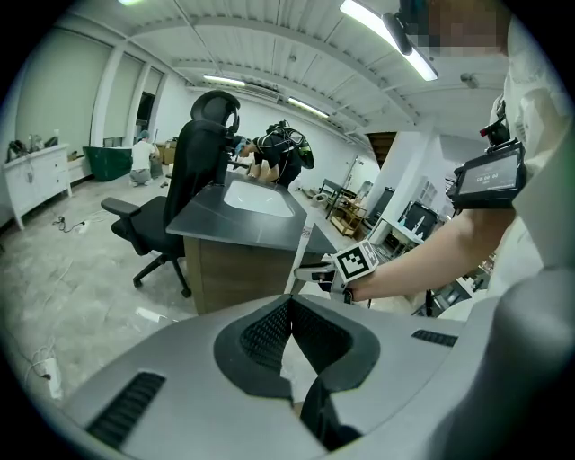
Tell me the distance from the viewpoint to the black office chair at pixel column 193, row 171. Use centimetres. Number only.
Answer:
48.9
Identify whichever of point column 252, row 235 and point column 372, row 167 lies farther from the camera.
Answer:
point column 372, row 167
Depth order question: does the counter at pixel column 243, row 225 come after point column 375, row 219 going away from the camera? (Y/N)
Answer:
N
